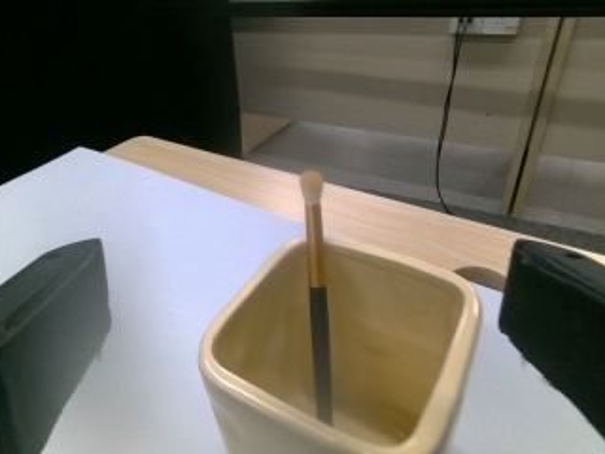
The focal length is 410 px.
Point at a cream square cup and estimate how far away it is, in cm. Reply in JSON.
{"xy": [403, 307], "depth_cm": 17.4}
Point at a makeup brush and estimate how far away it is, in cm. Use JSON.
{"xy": [309, 178], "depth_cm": 17.1}
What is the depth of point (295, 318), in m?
0.19
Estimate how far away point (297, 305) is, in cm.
19.1
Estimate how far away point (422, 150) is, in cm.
174.4
